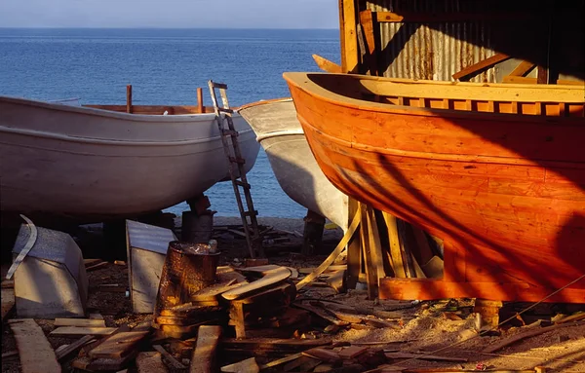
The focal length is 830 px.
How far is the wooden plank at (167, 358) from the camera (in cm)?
670.3
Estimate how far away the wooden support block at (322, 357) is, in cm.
655.1
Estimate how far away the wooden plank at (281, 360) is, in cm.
661.7
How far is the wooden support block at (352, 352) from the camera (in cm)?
660.9
